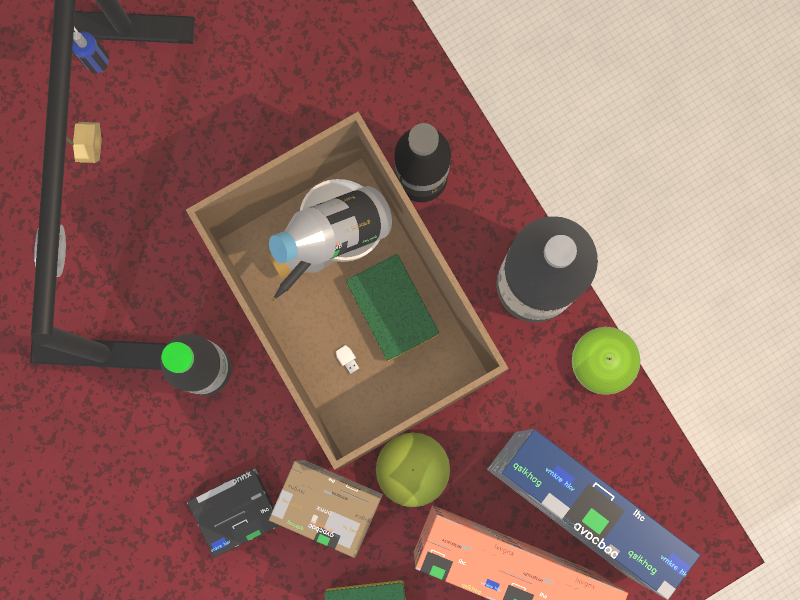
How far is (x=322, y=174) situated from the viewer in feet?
6.008

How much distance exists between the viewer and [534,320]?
182.6 centimetres

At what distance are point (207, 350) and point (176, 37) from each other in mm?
398

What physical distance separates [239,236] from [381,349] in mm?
210

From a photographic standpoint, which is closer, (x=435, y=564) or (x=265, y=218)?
(x=435, y=564)

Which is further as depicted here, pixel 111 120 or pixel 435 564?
pixel 111 120

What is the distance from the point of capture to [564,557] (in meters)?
1.829

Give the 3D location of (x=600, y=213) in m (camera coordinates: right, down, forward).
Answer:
(0.318, -0.137, 2.599)

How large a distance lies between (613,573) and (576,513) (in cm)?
29.9

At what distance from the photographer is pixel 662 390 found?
101.28 inches

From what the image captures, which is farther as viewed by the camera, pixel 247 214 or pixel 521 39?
pixel 521 39

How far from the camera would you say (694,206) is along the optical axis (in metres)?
2.599

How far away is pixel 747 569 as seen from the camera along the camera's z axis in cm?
182.7

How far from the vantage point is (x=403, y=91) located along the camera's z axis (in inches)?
73.97

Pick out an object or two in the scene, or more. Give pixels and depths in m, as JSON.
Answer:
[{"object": "bottle", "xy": [195, 365], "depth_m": 1.657}]

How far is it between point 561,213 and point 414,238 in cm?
86.0

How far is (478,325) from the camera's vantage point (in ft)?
5.358

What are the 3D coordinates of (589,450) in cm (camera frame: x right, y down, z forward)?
(21.3, 16.9, 184.0)
